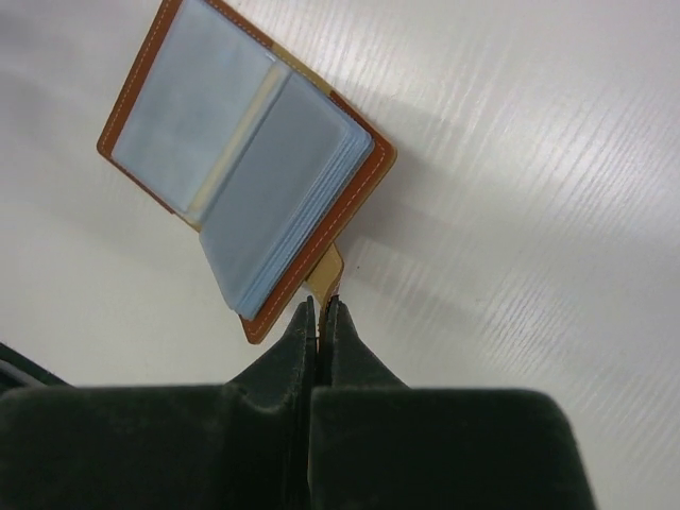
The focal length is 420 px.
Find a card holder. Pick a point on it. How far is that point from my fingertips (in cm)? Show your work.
Where the fingertips would meet: at (325, 312), depth ≈ 14.9 cm
Card holder: at (223, 126), depth ≈ 19.8 cm
Forward = object depth - fingertip depth = 19.8 - 14.9 = 4.9 cm
Right of the fingertips ≈ -5.1 cm
Down from the fingertips ≈ -8.2 cm
Distance = sqrt(forward^2 + right^2 + down^2) = sqrt(4.9^2 + (-5.1)^2 + (-8.2)^2) = 10.8 cm
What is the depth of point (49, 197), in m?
0.249
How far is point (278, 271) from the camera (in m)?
0.167
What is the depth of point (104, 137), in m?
0.224
